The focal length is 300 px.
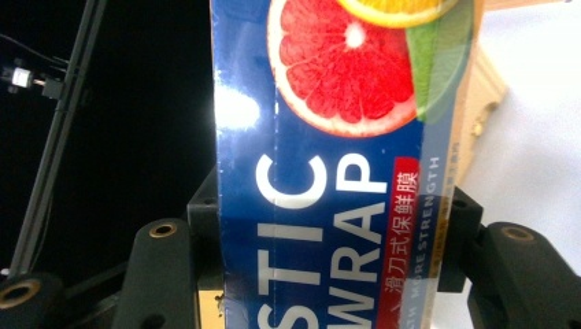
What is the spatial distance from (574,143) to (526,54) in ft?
0.305

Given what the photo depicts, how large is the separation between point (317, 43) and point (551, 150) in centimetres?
27.9

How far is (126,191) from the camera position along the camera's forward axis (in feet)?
2.896

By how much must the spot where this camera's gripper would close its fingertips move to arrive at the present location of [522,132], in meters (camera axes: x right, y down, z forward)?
(0.193, -0.034, 0.143)

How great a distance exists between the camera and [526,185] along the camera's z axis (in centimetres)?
24.5

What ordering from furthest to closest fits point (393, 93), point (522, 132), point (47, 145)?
point (47, 145) → point (522, 132) → point (393, 93)

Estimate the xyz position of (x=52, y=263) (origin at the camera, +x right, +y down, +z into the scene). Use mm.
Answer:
(-664, 279, 827)

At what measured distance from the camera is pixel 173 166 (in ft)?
3.065

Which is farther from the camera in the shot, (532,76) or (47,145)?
(47,145)

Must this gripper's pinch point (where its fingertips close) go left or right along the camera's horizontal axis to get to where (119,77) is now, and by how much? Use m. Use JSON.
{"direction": "left", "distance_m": 0.467}

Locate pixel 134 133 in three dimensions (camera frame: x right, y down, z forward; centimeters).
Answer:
(-44.8, -8.8, 85.7)

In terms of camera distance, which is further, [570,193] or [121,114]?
[121,114]

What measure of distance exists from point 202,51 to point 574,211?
92.3cm

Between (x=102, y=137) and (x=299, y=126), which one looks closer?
(x=299, y=126)

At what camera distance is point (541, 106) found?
250 mm

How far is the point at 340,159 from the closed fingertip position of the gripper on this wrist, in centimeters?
5.8

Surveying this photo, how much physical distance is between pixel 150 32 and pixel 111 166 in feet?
1.281

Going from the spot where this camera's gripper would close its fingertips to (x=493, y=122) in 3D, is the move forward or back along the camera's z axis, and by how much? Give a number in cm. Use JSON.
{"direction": "forward", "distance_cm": 16.3}

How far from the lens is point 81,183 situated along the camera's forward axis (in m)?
0.809

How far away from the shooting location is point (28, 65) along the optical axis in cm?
70.3

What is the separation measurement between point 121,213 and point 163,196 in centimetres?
12.7

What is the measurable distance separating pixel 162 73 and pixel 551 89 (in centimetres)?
87.2

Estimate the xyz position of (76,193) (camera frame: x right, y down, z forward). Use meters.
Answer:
(-0.585, 0.082, 0.809)

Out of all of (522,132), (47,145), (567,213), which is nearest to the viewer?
(567,213)

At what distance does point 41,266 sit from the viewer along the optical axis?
32.08 inches

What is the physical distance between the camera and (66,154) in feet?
2.524

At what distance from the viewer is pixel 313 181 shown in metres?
0.057
